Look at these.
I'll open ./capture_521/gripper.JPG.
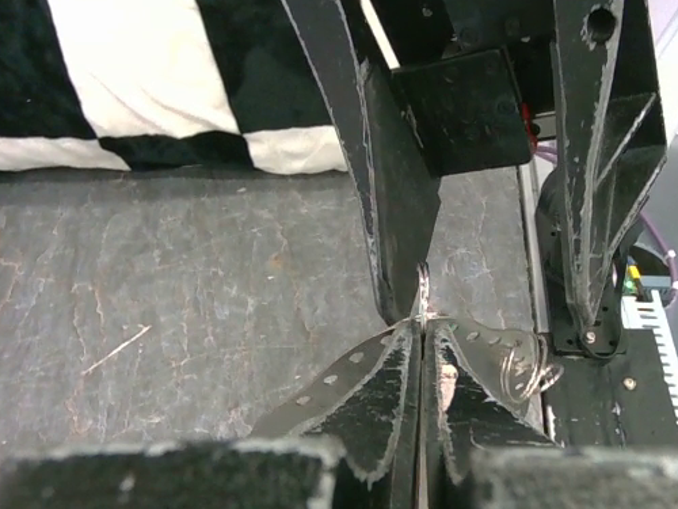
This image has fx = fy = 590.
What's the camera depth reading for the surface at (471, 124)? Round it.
about 0.21 m

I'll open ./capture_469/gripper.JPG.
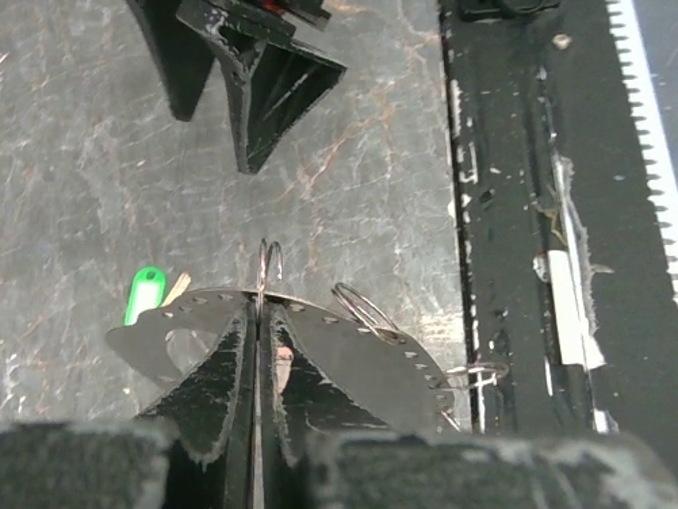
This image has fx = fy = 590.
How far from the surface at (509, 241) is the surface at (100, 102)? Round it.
about 0.33 m

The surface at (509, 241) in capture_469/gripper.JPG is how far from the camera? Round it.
about 0.38 m

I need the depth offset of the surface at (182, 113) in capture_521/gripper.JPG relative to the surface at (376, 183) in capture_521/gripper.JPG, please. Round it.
about 0.44 m

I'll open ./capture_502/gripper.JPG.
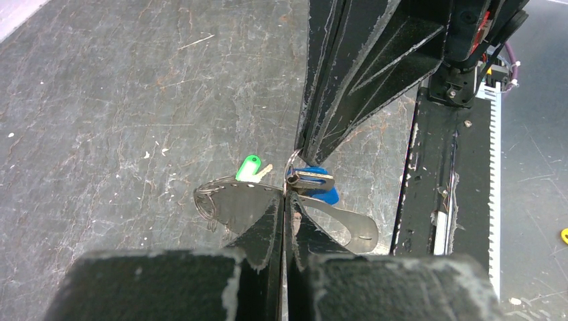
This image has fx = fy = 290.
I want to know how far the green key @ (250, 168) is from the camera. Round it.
about 0.40 m

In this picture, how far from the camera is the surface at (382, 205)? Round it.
about 0.38 m

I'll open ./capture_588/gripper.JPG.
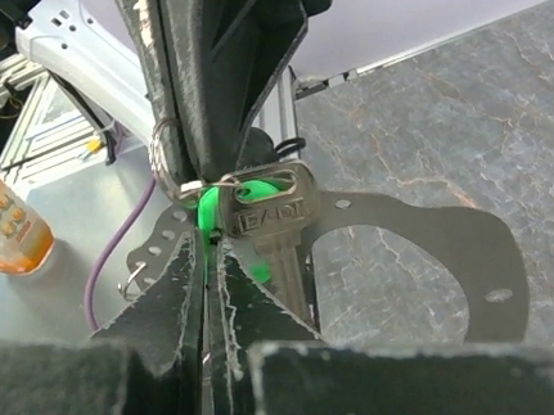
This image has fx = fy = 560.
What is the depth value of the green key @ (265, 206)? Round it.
about 0.15 m

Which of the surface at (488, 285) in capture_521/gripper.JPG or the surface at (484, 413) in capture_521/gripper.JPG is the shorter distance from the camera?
the surface at (484, 413) in capture_521/gripper.JPG

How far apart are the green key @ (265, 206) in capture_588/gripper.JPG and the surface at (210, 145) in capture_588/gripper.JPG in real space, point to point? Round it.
about 0.02 m

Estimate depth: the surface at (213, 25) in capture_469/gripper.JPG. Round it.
about 0.23 m

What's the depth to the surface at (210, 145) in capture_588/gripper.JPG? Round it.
about 0.14 m

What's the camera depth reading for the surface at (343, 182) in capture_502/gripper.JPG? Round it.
about 0.40 m

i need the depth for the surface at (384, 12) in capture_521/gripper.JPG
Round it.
about 0.21 m

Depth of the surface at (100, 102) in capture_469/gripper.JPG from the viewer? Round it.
about 0.45 m

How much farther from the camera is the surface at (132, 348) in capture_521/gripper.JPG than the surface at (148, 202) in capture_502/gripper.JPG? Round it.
0.20 m

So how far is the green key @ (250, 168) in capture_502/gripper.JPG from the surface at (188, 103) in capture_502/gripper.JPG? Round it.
about 0.15 m

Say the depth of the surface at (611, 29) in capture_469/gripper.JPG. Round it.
about 0.43 m

